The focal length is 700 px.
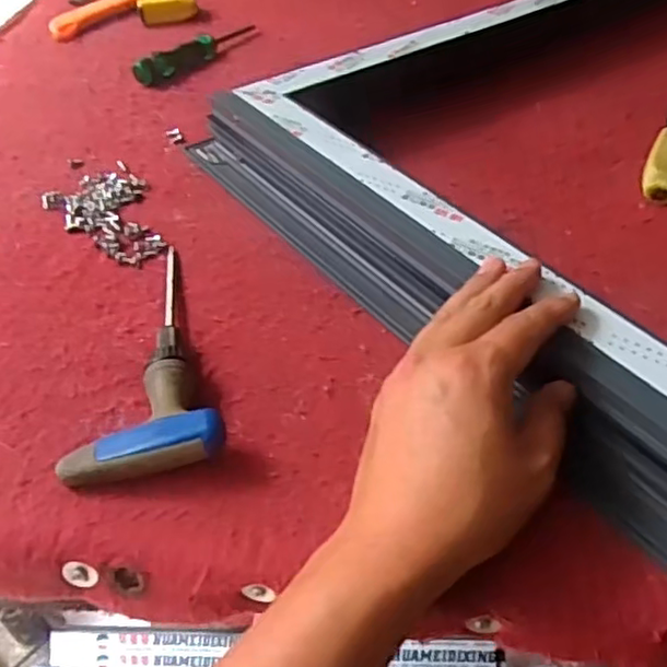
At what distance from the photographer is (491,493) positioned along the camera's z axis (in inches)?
12.28

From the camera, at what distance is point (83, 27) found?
0.846 metres

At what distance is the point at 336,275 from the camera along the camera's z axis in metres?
0.514

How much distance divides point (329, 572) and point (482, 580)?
0.091 m

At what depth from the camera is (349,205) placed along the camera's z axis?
50.8cm

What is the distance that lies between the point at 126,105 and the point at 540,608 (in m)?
0.609

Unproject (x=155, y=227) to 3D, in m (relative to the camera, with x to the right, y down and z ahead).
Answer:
(-0.142, -0.084, 0.558)

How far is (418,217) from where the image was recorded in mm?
464

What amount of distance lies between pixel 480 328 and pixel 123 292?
270mm

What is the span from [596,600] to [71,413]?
311mm

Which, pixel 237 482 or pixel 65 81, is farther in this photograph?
pixel 65 81

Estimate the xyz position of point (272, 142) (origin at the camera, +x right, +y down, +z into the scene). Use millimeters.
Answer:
(-49, -154, 562)

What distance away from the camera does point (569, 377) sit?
15.10 inches

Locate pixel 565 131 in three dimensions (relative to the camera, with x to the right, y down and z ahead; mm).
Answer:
(229, -199, 688)

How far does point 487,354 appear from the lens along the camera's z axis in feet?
1.106

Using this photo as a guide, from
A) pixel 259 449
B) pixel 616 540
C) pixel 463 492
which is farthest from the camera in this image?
pixel 259 449

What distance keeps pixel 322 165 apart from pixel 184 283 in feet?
0.446

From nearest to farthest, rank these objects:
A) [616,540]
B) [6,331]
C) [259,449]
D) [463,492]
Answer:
[463,492], [616,540], [259,449], [6,331]

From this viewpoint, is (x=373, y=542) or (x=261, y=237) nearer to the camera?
(x=373, y=542)

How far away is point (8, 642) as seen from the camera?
112.7 centimetres

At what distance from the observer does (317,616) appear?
290 mm

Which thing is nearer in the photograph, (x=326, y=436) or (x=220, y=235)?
(x=326, y=436)

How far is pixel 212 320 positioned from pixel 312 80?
27.2 cm
